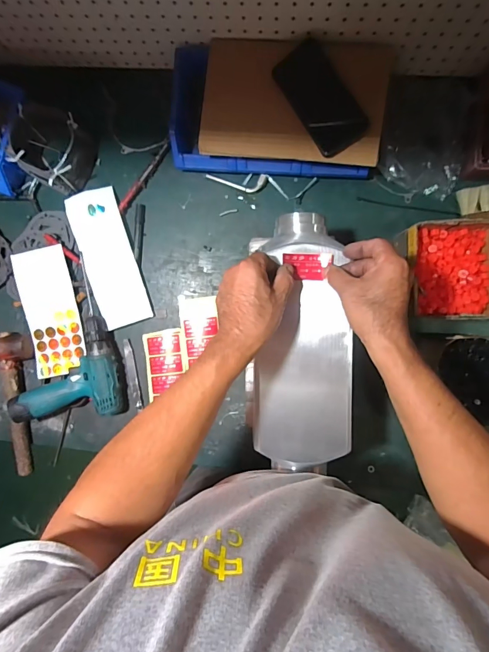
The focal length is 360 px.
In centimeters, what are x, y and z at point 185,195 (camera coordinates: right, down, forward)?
(-11.1, -24.6, 68.9)

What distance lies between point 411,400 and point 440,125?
0.53 metres

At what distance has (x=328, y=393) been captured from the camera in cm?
48.8

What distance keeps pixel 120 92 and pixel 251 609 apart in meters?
0.80

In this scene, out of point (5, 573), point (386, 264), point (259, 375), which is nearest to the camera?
point (5, 573)

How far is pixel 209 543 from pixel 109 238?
0.59 m

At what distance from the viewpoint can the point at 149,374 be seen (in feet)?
2.31

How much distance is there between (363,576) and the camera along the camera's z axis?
0.22m

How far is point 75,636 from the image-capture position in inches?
6.99

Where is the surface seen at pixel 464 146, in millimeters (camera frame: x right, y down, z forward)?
(377, -307, 626)

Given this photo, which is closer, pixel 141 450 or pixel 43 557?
pixel 43 557

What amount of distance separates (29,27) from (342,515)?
0.86 meters

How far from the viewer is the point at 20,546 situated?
25.7 cm

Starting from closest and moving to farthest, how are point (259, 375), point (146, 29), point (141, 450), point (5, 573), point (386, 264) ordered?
point (5, 573) < point (141, 450) < point (386, 264) < point (259, 375) < point (146, 29)

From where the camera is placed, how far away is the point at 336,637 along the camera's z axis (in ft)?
0.57

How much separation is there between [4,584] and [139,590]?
0.09 meters

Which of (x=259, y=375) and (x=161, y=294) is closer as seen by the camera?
(x=259, y=375)

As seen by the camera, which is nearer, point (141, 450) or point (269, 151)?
point (141, 450)

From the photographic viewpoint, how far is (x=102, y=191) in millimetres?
697

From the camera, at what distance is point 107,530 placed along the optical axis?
0.31 m

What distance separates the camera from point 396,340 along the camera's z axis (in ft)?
1.25

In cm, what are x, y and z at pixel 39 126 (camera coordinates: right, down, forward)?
(-39.5, -38.5, 70.4)

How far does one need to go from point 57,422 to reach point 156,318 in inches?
11.63
